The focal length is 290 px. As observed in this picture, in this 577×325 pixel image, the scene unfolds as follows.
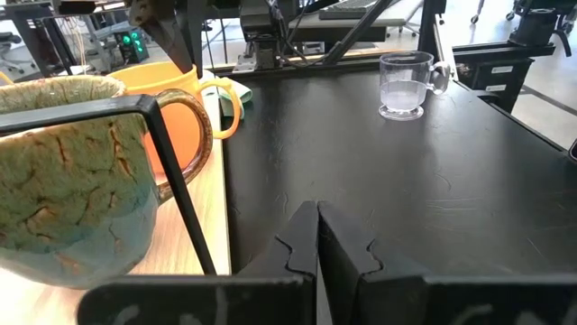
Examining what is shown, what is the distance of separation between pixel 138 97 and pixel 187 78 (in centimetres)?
20.6

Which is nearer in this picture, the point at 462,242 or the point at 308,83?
the point at 462,242

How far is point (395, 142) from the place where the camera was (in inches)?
15.47

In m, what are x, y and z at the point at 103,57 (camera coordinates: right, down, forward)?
(-2.333, -1.339, 3.591)

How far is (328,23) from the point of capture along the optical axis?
873mm

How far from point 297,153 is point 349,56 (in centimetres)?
41.0

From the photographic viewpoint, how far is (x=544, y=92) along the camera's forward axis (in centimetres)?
219.1

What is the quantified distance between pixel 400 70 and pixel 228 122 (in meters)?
0.272

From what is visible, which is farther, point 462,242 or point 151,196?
point 462,242

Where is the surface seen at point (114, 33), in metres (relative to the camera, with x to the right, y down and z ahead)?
(-2.274, -1.696, 3.734)

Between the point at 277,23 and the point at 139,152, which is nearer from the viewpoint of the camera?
the point at 139,152

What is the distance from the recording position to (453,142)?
385mm

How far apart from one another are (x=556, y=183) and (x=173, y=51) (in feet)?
1.364

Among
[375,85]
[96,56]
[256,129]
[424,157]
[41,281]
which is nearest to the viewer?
[41,281]

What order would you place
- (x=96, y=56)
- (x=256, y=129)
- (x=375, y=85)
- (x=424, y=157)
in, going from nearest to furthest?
(x=424, y=157)
(x=256, y=129)
(x=375, y=85)
(x=96, y=56)

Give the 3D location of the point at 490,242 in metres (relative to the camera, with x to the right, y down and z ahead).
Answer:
(0.174, 0.067, 0.251)

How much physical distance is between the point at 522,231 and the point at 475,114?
244mm

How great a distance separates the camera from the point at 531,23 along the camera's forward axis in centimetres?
61.8

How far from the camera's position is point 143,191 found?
0.554 feet

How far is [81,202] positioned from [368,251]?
0.139 meters

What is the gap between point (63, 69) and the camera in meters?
3.503

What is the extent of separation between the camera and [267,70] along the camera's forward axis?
662 mm

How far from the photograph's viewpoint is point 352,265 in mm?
68
